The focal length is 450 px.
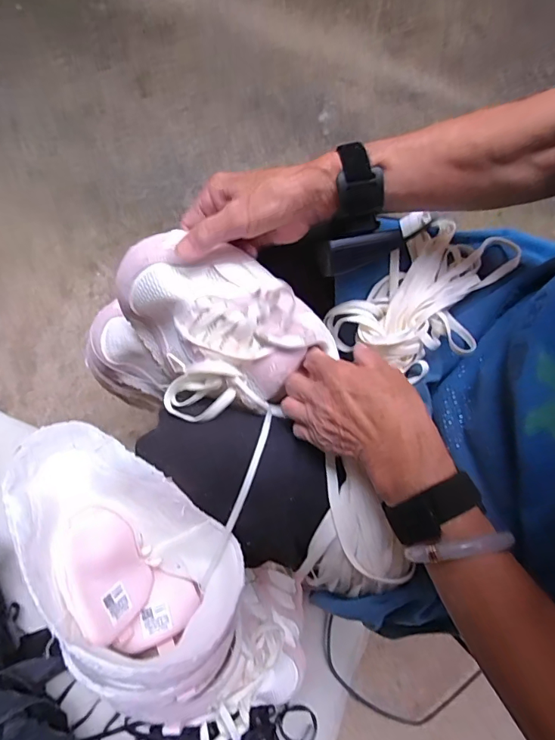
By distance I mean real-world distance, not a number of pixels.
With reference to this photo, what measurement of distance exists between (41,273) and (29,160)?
0.296 metres

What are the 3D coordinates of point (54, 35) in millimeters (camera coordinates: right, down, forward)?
(-590, -883, 1175)

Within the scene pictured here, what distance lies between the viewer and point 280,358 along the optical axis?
375 millimetres

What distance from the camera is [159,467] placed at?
0.380 metres

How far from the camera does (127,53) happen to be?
113.2 centimetres

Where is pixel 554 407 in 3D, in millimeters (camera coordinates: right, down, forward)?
(184, 25, 295)

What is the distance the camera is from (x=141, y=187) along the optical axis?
97.9cm

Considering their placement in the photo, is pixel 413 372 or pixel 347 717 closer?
pixel 413 372

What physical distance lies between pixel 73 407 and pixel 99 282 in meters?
0.252

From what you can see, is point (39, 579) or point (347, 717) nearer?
point (39, 579)

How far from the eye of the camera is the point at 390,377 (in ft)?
1.087

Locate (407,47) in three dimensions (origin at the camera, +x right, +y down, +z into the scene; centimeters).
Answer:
(33.8, -84.0, 116.0)

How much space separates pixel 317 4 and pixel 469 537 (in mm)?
1423

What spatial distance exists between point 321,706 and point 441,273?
63.6 cm

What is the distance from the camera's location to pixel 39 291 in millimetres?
897

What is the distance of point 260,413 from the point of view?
400 mm

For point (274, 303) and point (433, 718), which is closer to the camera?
point (274, 303)

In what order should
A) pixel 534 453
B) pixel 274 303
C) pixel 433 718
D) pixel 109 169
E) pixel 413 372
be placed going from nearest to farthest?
pixel 534 453
pixel 274 303
pixel 413 372
pixel 433 718
pixel 109 169

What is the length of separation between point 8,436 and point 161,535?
54.9cm

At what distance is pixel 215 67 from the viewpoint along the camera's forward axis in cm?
111.9

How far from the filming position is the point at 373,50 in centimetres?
115.3

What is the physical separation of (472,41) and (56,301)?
48.16 inches

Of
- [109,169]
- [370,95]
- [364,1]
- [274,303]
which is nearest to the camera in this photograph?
[274,303]
